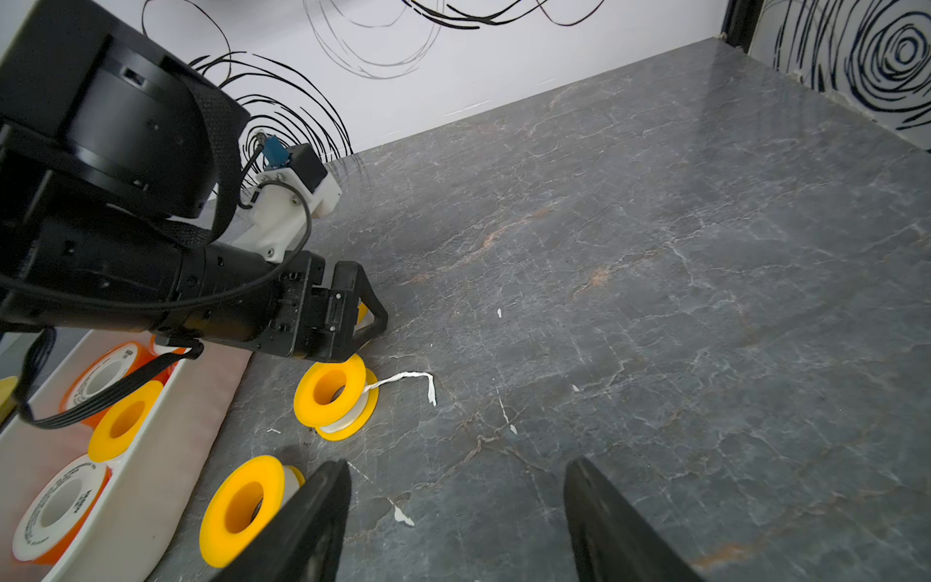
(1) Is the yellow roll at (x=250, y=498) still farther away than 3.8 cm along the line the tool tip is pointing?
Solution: Yes
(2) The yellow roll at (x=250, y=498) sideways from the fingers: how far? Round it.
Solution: Best guess: 6 in left.
